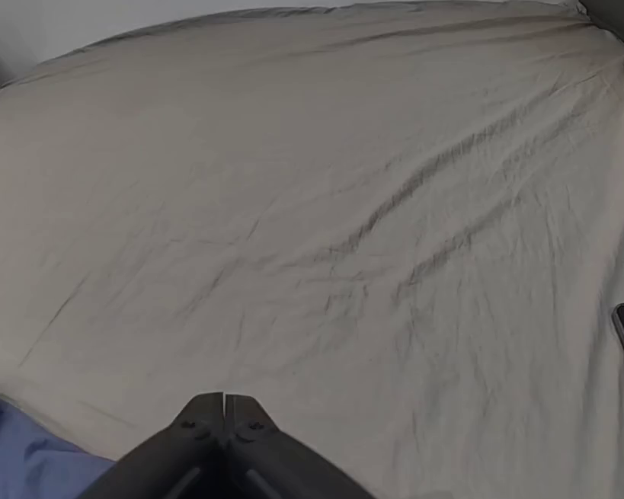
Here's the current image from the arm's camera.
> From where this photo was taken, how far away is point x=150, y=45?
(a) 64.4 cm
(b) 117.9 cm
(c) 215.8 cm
(b) 117.9 cm
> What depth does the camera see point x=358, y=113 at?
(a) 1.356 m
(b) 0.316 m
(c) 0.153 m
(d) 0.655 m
(d) 0.655 m
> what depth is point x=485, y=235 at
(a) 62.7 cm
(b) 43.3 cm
(b) 43.3 cm
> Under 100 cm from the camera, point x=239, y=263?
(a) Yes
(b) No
(a) Yes
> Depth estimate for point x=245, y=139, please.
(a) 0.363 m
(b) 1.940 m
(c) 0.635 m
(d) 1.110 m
(c) 0.635 m
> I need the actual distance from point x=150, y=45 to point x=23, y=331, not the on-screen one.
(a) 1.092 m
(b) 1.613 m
(a) 1.092 m
